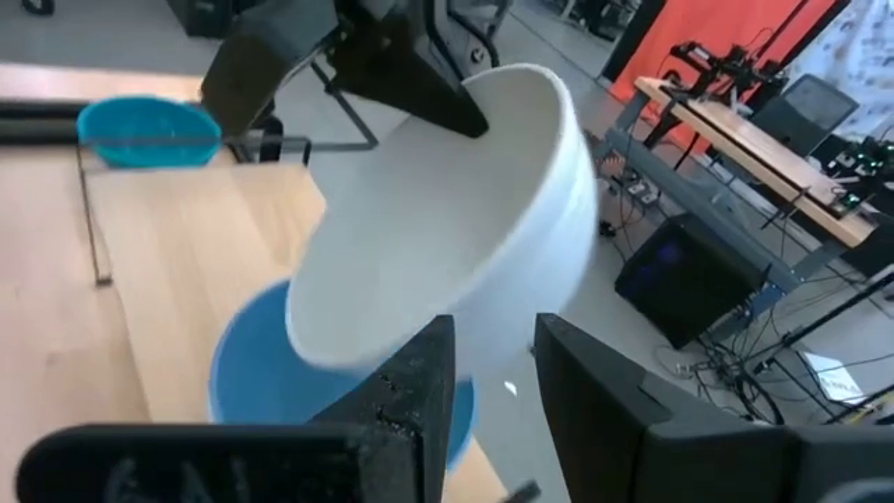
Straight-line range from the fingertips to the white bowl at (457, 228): 13.1 centimeters.
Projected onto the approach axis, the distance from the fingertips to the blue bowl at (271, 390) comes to 12.6 centimeters.
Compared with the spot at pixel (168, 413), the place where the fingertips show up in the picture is higher.
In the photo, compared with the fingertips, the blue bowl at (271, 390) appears lower.
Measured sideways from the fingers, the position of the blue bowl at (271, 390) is 11.8 centimeters left.
